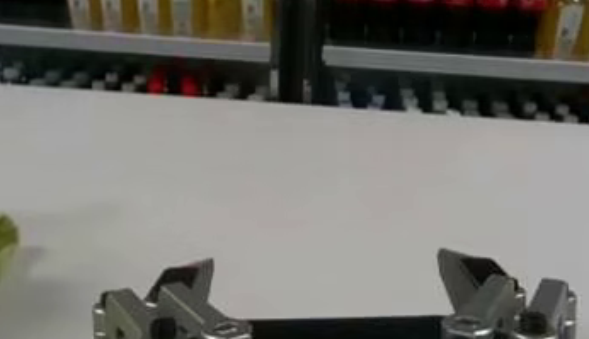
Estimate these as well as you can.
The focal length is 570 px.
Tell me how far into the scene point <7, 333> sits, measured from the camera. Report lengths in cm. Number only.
33.4
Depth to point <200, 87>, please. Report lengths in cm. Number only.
124.3
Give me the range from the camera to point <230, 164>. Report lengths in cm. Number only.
52.2
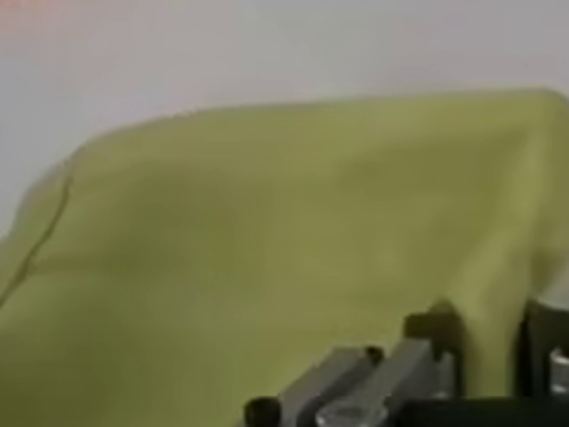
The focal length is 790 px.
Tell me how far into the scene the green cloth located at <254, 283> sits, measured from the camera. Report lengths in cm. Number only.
27.8
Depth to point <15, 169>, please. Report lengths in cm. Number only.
47.2
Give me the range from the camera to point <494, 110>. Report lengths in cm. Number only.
27.2
